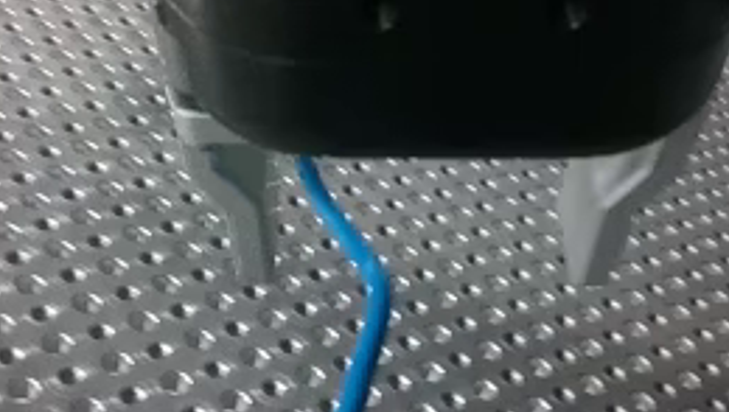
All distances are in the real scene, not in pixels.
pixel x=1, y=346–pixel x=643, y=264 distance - 27 cm
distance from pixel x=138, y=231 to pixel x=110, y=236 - 1 cm
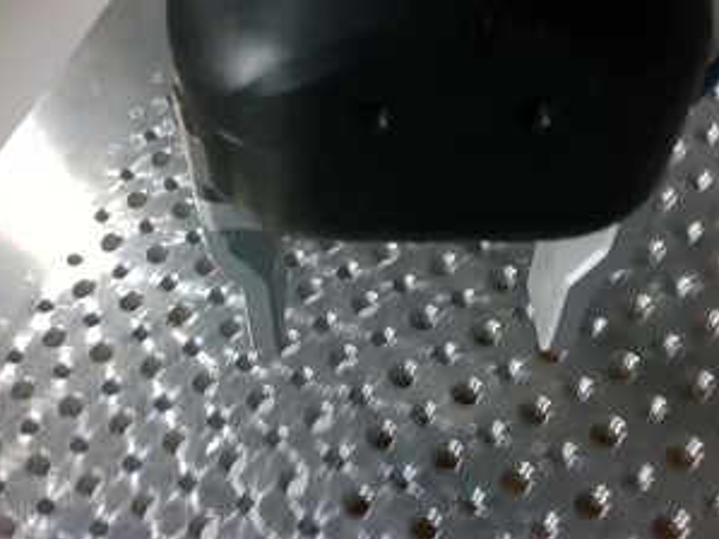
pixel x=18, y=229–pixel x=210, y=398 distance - 11 cm
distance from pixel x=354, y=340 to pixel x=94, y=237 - 11 cm
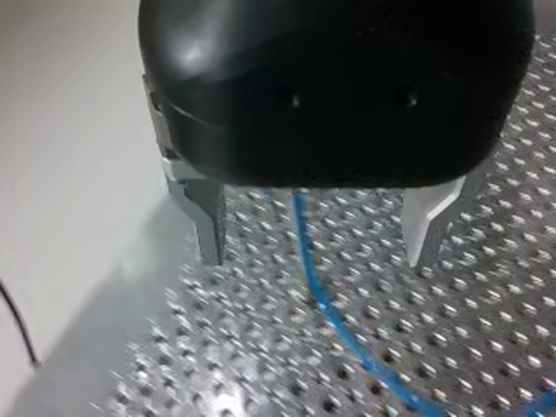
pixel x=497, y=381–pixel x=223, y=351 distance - 16 cm
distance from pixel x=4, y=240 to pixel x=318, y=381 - 32 cm
